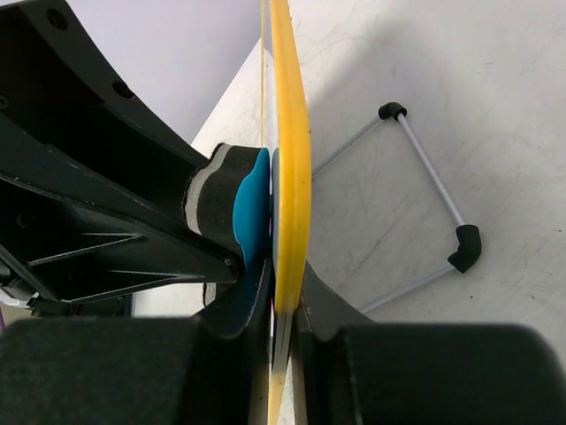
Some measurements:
**Question:** From the camera, how far is the surface at [120, 136]?
**Answer:** Roughly 0.144 meters

**Question:** Hey, which is nearer the camera, the surface at [521, 70] or the surface at [30, 28]?
**Answer:** The surface at [30, 28]

**Question:** Estimate the distance between the camera and the surface at [218, 94].
**Answer:** Roughly 0.769 meters

**Question:** Which sits in front relative to the camera, the surface at [530, 113] or the surface at [11, 246]?
**Answer:** The surface at [11, 246]

**Question:** I want to know how far the surface at [237, 42] is from the surface at [120, 136].
**Answer:** Roughly 0.678 meters

**Question:** Find the distance between the surface at [237, 42] and the camera.
**Answer:** Roughly 0.731 meters

**Question:** How far apart, point to point, are the surface at [218, 94] and the surface at [11, 246]?
**Answer:** Roughly 0.709 meters

